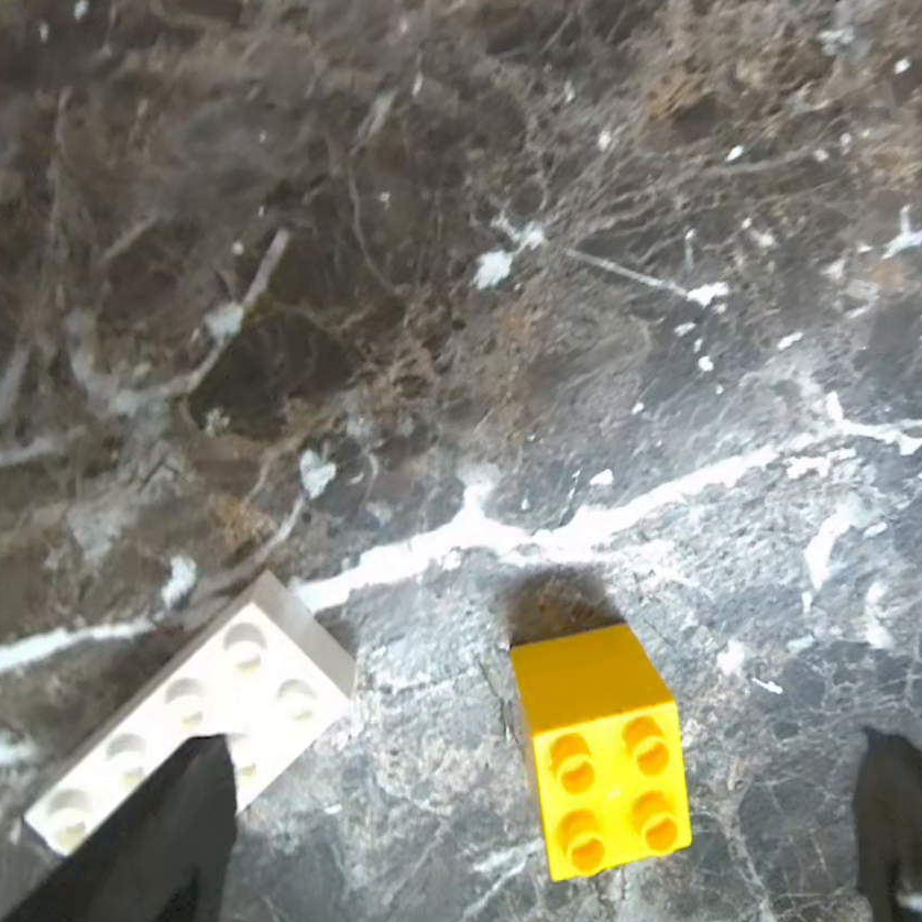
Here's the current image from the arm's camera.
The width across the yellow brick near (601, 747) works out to 3.2 centimeters.
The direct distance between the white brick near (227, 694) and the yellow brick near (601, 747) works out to 8.2 centimeters.
